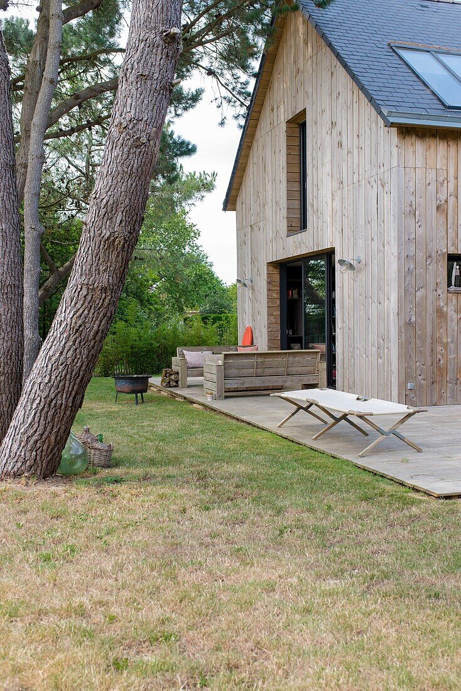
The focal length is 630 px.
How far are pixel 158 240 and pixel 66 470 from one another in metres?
30.6

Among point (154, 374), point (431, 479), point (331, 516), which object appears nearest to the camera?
point (331, 516)

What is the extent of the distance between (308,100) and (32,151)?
18.3 feet

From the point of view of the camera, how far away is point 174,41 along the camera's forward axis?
4.89 m

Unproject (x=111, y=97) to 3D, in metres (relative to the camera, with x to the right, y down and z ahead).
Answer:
(-2.22, -4.63, 11.80)

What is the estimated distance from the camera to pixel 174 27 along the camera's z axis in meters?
4.88

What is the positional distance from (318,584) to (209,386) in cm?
705

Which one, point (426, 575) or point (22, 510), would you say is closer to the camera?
point (426, 575)

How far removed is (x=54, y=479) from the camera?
4.93 m

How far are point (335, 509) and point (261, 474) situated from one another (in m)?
1.05

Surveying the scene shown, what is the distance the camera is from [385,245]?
27.3ft

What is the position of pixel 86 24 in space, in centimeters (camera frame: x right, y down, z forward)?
(-230, -513, 1012)

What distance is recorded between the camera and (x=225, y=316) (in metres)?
21.7

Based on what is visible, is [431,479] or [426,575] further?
[431,479]

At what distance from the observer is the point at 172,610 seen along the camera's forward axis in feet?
8.90

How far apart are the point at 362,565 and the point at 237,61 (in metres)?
9.92

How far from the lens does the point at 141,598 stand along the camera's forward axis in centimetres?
282

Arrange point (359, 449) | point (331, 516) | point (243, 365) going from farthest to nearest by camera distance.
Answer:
point (243, 365) → point (359, 449) → point (331, 516)

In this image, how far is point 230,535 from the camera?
3658 mm

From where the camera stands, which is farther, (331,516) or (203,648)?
(331,516)

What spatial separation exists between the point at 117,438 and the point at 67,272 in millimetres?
7603

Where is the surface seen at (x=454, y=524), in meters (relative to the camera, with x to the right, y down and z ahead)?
(1.36, 1.08, 3.83)

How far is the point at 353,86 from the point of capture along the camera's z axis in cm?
908
